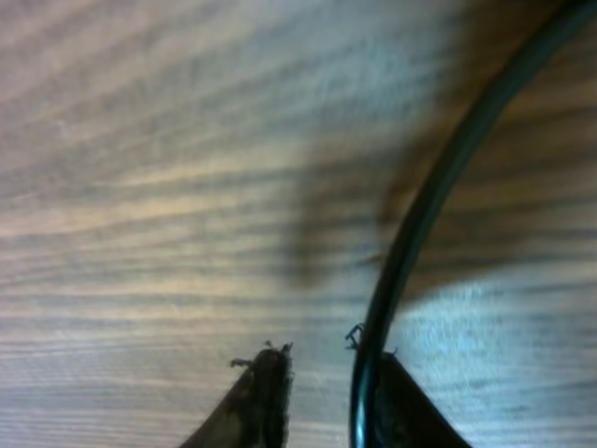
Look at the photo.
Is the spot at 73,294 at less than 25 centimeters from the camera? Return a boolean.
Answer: true
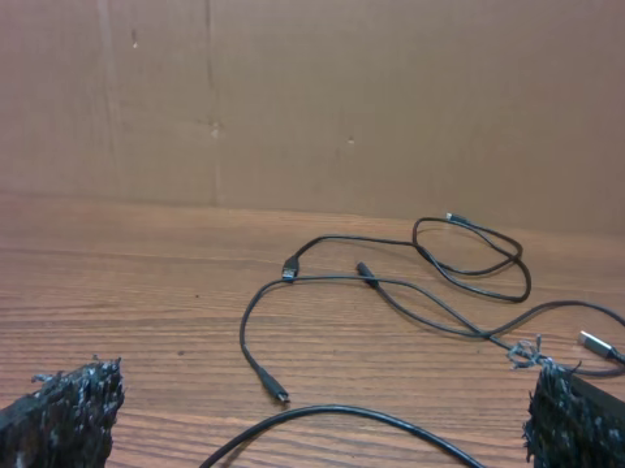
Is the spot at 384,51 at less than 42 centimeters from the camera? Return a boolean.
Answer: false
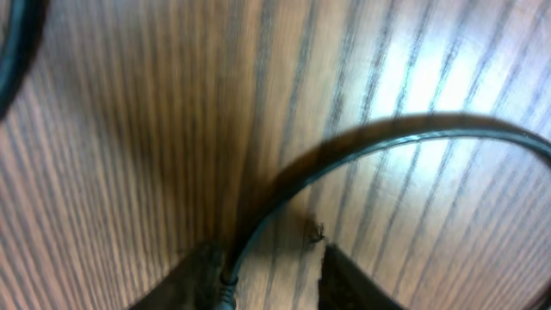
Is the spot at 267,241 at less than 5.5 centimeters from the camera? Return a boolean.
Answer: false
